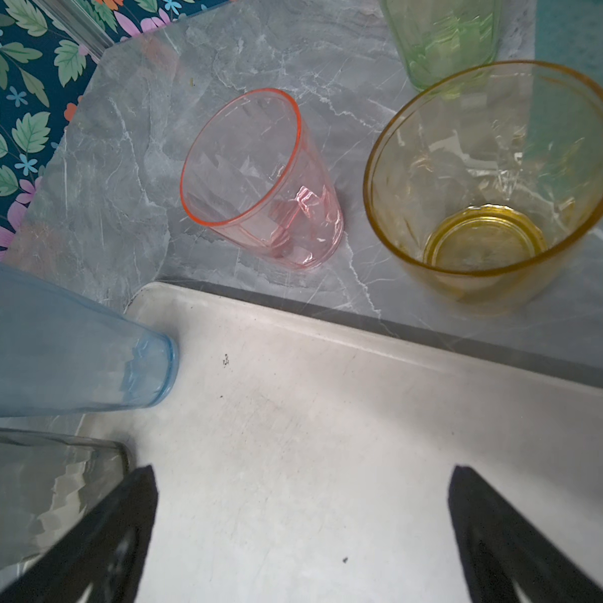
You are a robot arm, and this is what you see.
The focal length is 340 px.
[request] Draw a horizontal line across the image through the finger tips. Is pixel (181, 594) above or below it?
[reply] below
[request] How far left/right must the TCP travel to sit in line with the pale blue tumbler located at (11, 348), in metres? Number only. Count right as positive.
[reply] -0.149
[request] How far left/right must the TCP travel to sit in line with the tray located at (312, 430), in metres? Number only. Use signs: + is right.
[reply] 0.011
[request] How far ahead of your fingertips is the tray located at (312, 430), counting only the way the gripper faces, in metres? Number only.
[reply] 0.090
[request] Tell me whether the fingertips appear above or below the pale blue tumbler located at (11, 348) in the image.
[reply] below
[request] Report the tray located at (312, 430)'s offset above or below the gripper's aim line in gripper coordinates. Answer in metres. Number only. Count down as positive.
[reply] 0.080
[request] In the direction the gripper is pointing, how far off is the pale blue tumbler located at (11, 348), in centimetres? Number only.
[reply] 8.6
